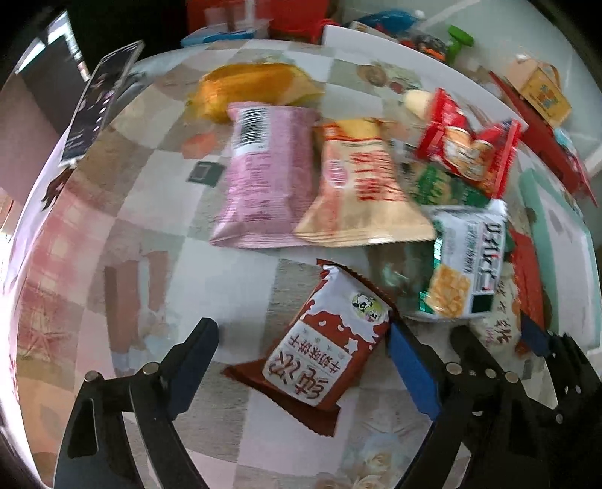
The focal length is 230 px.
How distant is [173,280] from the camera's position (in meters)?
0.116

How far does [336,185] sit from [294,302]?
62 mm

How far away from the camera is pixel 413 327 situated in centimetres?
12.1

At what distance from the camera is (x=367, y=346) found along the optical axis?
98 mm

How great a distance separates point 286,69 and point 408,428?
25.2 cm

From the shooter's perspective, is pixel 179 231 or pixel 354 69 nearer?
pixel 179 231

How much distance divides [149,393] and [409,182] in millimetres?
159

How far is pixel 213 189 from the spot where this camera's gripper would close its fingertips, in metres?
0.096

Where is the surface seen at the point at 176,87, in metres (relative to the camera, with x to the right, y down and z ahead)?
(-0.123, -0.171, 0.158)

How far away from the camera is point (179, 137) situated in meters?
0.146

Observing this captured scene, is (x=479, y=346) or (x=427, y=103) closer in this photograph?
(x=479, y=346)

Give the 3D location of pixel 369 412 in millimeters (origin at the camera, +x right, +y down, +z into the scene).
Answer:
(39, 86, 105)

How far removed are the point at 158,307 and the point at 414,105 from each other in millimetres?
266

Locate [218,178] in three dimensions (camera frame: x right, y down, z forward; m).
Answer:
(-0.053, -0.052, 0.138)

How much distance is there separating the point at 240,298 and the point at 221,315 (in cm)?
1.4

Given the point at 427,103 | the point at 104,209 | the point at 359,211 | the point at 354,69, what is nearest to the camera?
the point at 359,211

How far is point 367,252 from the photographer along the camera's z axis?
5.17 inches

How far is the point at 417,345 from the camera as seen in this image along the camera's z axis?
82 millimetres

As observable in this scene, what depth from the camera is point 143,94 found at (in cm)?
13.4

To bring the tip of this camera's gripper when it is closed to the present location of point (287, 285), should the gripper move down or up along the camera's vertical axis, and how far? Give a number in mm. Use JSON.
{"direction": "up", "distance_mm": 21}

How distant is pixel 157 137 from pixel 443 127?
21.6 centimetres

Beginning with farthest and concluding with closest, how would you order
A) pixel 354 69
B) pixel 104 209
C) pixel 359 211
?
pixel 354 69 > pixel 104 209 > pixel 359 211

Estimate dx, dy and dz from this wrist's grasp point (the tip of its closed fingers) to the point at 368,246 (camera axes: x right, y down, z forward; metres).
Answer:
(0.040, -0.042, 0.002)

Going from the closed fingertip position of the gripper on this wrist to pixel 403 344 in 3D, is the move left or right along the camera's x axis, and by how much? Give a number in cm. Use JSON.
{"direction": "right", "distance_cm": 4.5}

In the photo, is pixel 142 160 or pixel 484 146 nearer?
pixel 484 146

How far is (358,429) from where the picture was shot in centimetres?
10.1

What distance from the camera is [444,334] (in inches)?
4.77
